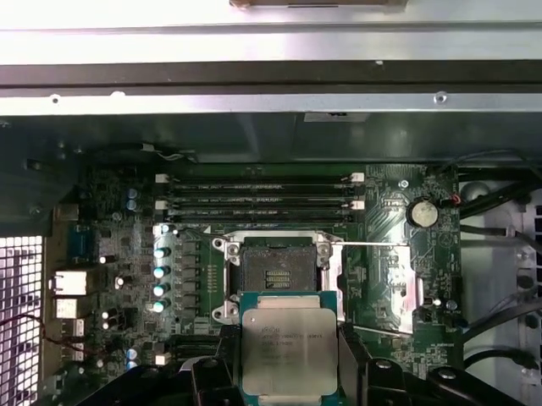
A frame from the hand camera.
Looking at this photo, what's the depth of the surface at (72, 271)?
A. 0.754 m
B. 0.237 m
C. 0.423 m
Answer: B
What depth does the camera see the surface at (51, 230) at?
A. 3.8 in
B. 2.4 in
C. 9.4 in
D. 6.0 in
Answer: C
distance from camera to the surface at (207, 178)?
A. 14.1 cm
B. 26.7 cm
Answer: B
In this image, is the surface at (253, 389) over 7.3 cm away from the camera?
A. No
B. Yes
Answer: B
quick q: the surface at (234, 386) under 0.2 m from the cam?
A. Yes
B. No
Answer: A
